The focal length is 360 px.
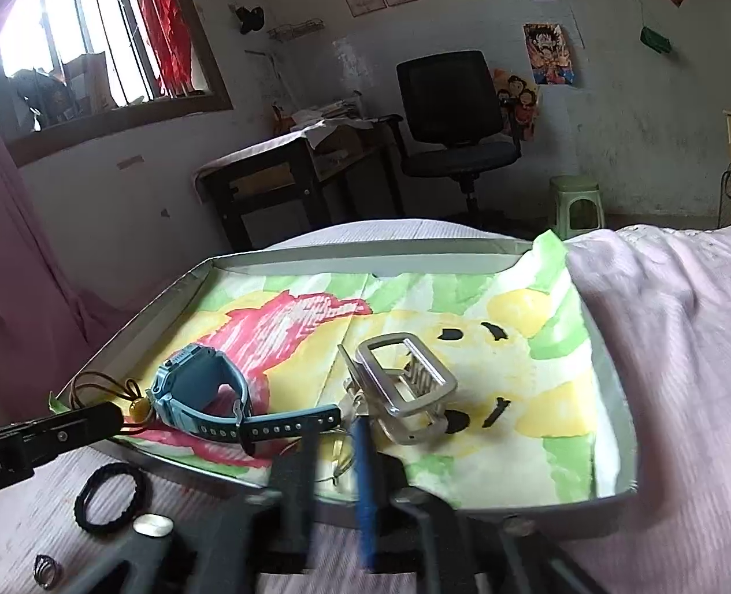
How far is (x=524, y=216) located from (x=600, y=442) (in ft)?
6.601

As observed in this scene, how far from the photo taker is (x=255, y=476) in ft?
0.492

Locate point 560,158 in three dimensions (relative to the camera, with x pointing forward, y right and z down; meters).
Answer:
(1.674, 1.105, -0.801)

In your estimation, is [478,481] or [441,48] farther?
[441,48]

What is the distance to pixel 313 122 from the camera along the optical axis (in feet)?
4.619

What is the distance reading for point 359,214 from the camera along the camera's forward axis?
6.831 ft

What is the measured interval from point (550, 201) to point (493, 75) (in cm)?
77.1

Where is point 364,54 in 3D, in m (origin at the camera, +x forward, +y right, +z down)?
(1.636, 0.033, -1.349)

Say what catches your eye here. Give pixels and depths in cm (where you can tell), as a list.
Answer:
- black hair tie [111,499]
- clip [403,392]
- watch [201,386]: 19.0 cm
- ring [46,571]
- hoops [341,464]

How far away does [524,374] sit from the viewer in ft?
0.640

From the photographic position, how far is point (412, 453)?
0.159m

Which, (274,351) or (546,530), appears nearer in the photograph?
(546,530)

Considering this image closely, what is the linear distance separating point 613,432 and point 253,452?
0.179m

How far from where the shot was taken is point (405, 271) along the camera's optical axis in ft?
1.089

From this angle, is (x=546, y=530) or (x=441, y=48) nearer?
(x=546, y=530)

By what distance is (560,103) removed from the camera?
1.528 m

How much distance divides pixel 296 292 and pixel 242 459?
193 mm

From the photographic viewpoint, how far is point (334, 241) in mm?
455
